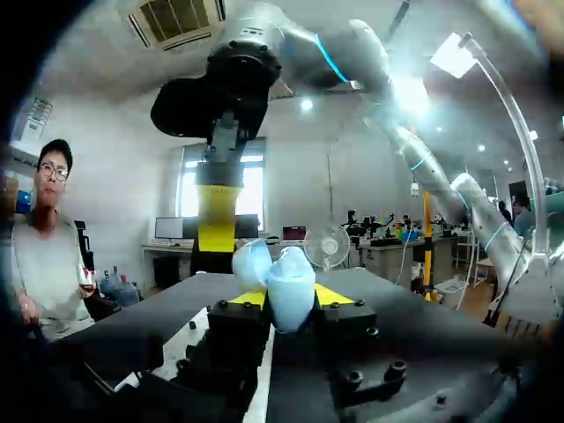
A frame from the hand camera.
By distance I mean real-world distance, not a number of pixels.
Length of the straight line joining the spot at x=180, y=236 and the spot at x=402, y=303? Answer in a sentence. The spot at x=180, y=236 and the spot at x=402, y=303 are 283 centimeters apart.
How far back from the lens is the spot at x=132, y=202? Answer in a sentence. The distance from the camera to the spot at x=132, y=202 is 196 centimeters.
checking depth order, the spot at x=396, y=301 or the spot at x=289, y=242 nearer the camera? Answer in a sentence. In this photo, of the spot at x=396, y=301 and the spot at x=289, y=242, the one closer to the camera is the spot at x=396, y=301.
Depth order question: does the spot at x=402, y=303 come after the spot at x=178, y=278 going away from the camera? no
